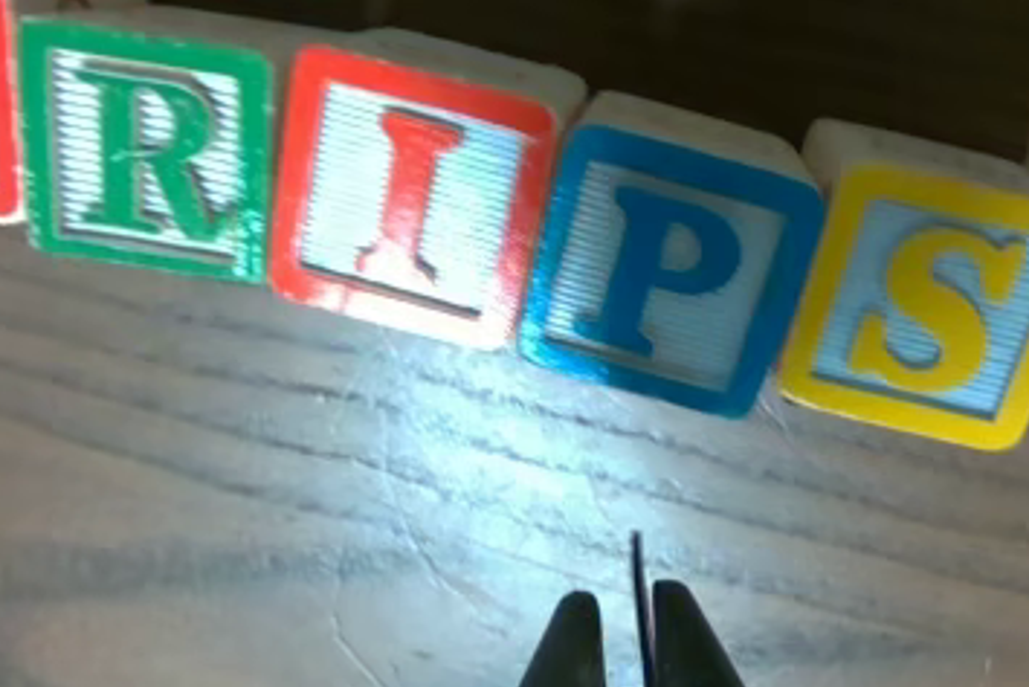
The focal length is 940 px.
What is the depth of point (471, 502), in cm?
15.6
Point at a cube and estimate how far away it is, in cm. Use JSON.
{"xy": [682, 224], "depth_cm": 10.5}
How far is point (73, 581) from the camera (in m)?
0.17
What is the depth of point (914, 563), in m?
0.15
